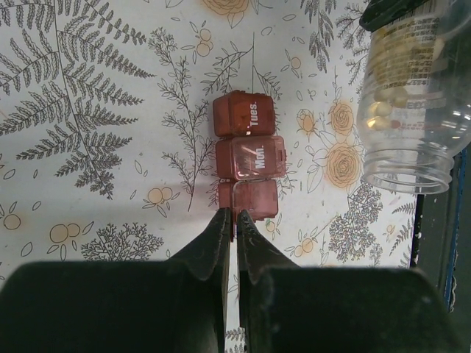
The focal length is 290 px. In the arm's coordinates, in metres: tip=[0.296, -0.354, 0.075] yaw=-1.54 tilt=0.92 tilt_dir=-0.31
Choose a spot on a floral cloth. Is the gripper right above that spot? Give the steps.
Floral cloth: at (110, 84)
Where the gripper would land: (199, 204)
Gap right in the picture ~ -0.059 m
Gap up in the picture ~ 0.077 m
Picture right, in the arm's axes = (cos(yaw), sin(yaw)) = (cos(-1.54), sin(-1.54)) = (0.031, -1.000)
Picture up, in the arm's axes = (-sin(yaw), cos(yaw)) = (1.000, 0.031)
Move = gap right * picture right + gap up * picture up = -0.059 * (0.031, -1.000) + 0.077 * (1.000, 0.031) = (0.075, 0.061) m
Target = tip + move = (0.296, -0.354) + (0.075, 0.061) = (0.371, -0.293) m
Distance to move = sqrt(0.075**2 + 0.061**2) = 0.097 m
Lined up (within 0.02 m)? 0.097 >= 0.02, so no
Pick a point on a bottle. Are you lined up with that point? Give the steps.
Bottle: at (414, 115)
Where the gripper would land: (199, 204)
Gap right in the picture ~ 0.058 m
Gap up in the picture ~ 0.047 m
Picture right, in the arm's axes = (cos(yaw), sin(yaw)) = (cos(-1.54), sin(-1.54)) = (0.031, -1.000)
Picture up, in the arm's axes = (-sin(yaw), cos(yaw)) = (1.000, 0.031)
Move = gap right * picture right + gap up * picture up = 0.058 * (0.031, -1.000) + 0.047 * (1.000, 0.031) = (0.049, -0.057) m
Target = tip + move = (0.296, -0.354) + (0.049, -0.057) = (0.345, -0.411) m
Distance to move = sqrt(0.049**2 + (-0.057)**2) = 0.075 m
Lined up (within 0.02 m)? 0.075 >= 0.02, so no
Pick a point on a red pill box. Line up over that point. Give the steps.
Red pill box: at (241, 113)
Where the gripper would land: (199, 204)
Gap right in the picture ~ 0.015 m
Gap up in the picture ~ 0.060 m
Picture right, in the arm's axes = (cos(yaw), sin(yaw)) = (cos(-1.54), sin(-1.54)) = (0.031, -1.000)
Picture up, in the arm's axes = (-sin(yaw), cos(yaw)) = (1.000, 0.031)
Move = gap right * picture right + gap up * picture up = 0.015 * (0.031, -1.000) + 0.060 * (1.000, 0.031) = (0.060, -0.013) m
Target = tip + move = (0.296, -0.354) + (0.060, -0.013) = (0.356, -0.367) m
Distance to move = sqrt(0.060**2 + (-0.013)**2) = 0.061 m
Already lined up (within 0.02 m)? 0.061 >= 0.02, so no
